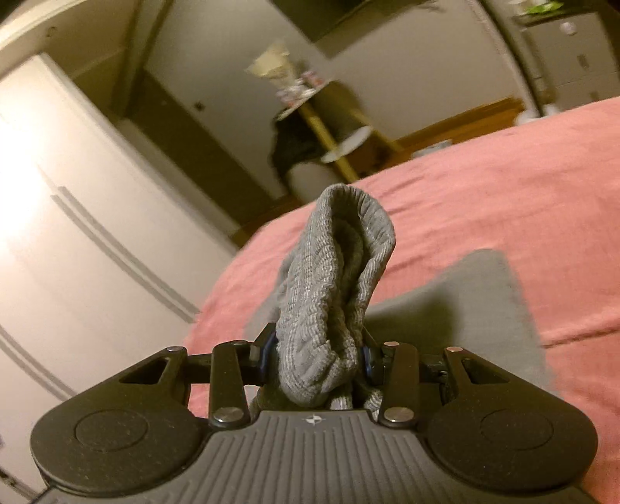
The distance between the camera and the spot at [205, 75] comes out to 190.2 centimetres.
The distance between the camera and the spot at [300, 192] comes out to 202.5 centimetres.
The nearer to the camera, of the spot at [290, 132] and the spot at [92, 297], is the spot at [92, 297].
Of the spot at [470, 36] and the spot at [262, 294], the camera is closer to the spot at [262, 294].
A string stretched from the spot at [558, 311] to the spot at [205, 75] would measure 259.5 centimetres.
In this image, the depth of the spot at [558, 311] is roughly 18.7 centimetres.
The distance from the spot at [470, 36] to the spot at [92, 297] is 238.7 centimetres.
